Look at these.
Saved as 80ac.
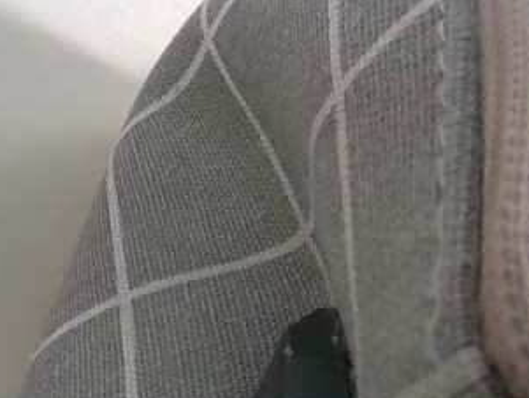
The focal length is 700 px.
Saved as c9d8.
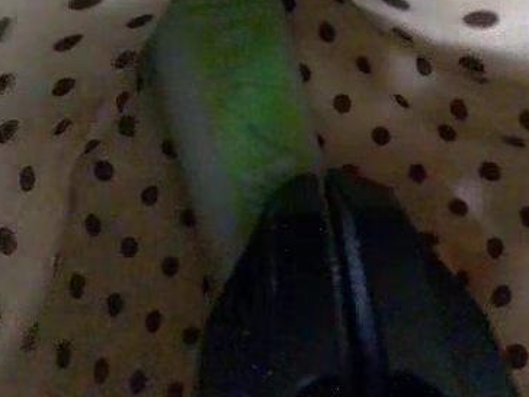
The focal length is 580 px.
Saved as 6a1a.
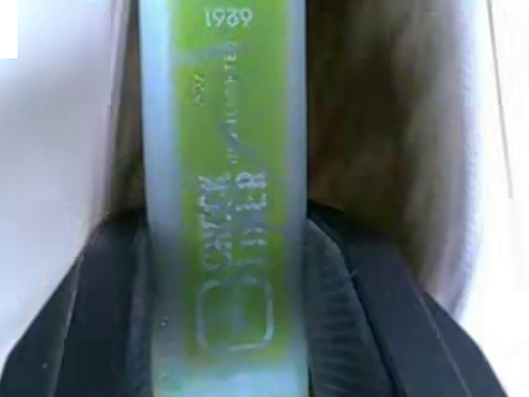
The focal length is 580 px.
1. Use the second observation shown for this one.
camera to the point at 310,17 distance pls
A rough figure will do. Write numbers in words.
Ten centimetres.
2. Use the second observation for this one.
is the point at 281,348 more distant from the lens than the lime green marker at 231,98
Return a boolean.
False
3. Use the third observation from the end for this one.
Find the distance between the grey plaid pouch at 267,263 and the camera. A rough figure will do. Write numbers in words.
Eleven centimetres.
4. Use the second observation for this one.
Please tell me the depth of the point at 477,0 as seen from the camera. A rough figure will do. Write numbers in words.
Seven centimetres.
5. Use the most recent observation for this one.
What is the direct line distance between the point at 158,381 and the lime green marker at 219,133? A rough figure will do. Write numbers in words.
Four centimetres.
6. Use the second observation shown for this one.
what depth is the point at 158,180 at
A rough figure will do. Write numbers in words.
Eleven centimetres.
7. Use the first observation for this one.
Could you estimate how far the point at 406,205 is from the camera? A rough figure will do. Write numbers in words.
Seven centimetres.
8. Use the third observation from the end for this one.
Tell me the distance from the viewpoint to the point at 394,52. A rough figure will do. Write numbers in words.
Eight centimetres.
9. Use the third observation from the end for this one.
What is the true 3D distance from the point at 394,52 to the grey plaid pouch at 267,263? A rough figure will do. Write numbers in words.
Four centimetres.
